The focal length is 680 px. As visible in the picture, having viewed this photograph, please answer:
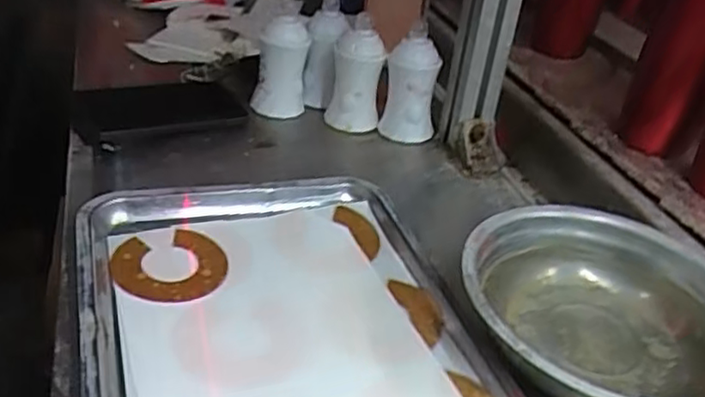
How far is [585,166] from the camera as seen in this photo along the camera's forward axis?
0.670 meters

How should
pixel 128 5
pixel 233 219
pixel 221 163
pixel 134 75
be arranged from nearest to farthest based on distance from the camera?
1. pixel 233 219
2. pixel 221 163
3. pixel 134 75
4. pixel 128 5

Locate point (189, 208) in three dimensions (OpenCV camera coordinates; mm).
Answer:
(-136, 8, 560)

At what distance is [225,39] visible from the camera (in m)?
0.936

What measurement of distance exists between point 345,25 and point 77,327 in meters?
0.461

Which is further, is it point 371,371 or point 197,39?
point 197,39

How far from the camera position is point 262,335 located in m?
0.465

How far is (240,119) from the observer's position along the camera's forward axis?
71.4cm

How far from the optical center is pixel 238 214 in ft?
1.882

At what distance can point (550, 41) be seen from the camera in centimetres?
97.4

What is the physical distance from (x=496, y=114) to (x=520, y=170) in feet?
0.264

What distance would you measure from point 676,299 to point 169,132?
1.560 feet

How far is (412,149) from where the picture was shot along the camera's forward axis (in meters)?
0.727

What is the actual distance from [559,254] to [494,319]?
0.143 m

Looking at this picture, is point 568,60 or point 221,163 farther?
point 568,60

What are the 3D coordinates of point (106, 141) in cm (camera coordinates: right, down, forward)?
(-23.8, -5.5, 65.2)

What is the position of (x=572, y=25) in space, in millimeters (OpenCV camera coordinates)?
(311, -245, 971)

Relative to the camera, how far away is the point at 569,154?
27.58 inches

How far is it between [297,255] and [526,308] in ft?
0.598

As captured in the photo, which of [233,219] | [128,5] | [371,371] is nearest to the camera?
[371,371]

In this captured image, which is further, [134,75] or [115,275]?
[134,75]

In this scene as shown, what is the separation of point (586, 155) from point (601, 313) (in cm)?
21.3

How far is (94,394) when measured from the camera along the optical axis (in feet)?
1.243
